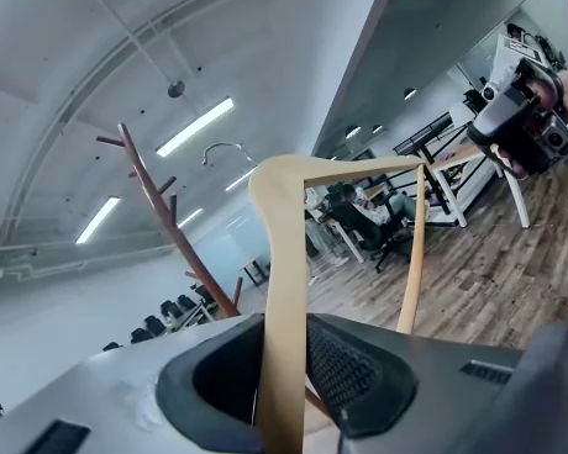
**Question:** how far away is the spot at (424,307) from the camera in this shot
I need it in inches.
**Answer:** Approximately 44.9 inches.

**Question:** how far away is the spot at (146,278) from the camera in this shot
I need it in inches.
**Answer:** Approximately 172.2 inches.

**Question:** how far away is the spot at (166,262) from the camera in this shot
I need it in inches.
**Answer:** Approximately 218.4 inches.

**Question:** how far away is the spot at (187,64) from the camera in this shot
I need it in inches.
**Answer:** Approximately 69.5 inches.

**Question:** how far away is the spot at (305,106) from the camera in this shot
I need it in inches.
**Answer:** Approximately 121.8 inches.

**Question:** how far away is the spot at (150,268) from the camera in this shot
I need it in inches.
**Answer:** Approximately 185.5 inches.

